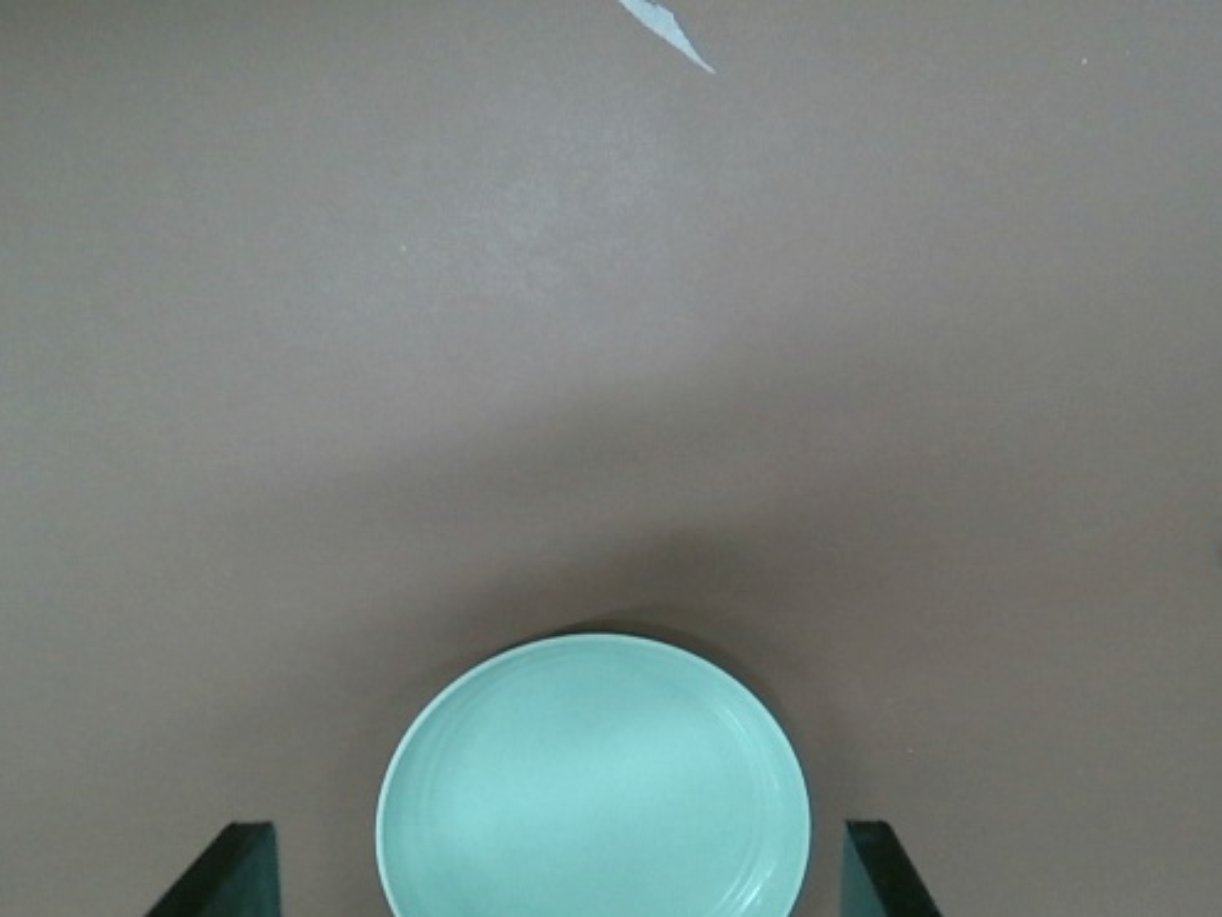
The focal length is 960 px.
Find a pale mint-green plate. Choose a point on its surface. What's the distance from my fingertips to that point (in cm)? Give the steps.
Where the fingertips would meet: pixel (562, 842), depth ~ 16.4 cm
Pale mint-green plate: pixel (596, 817), depth ~ 45.2 cm
Forward = object depth - fingertip depth = 45.2 - 16.4 = 28.8 cm
Right of the fingertips ~ -0.2 cm
Down from the fingertips ~ 9.7 cm
Straight-line distance = sqrt(forward**2 + right**2 + down**2) = sqrt(28.8**2 + (-0.2)**2 + 9.7**2) = 30.4 cm
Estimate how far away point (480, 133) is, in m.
0.400
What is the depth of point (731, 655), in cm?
44.5
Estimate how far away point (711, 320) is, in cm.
41.7
